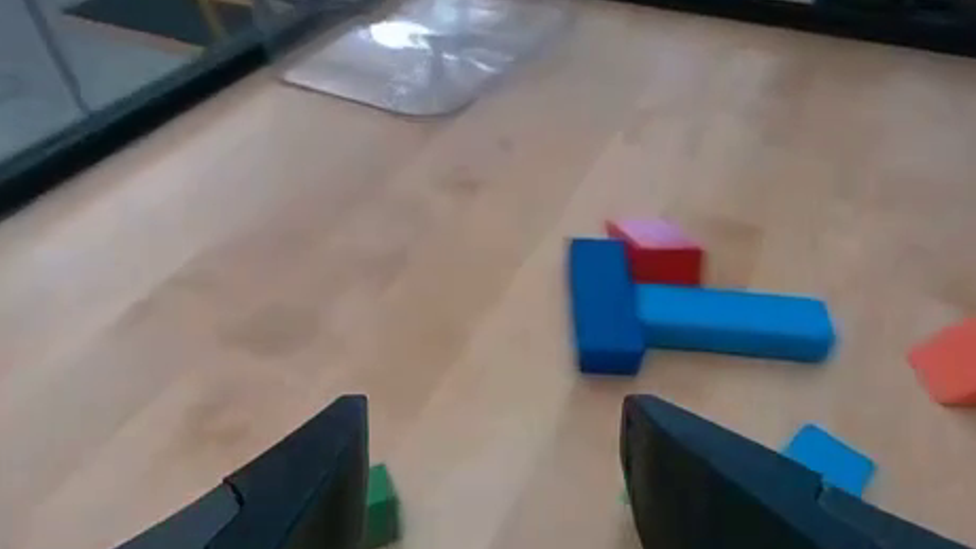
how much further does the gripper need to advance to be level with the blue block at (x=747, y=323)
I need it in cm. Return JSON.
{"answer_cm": 15.8}
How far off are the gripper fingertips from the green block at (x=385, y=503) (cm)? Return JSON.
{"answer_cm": 10.6}
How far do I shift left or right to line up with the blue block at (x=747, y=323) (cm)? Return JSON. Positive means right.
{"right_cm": 11.7}
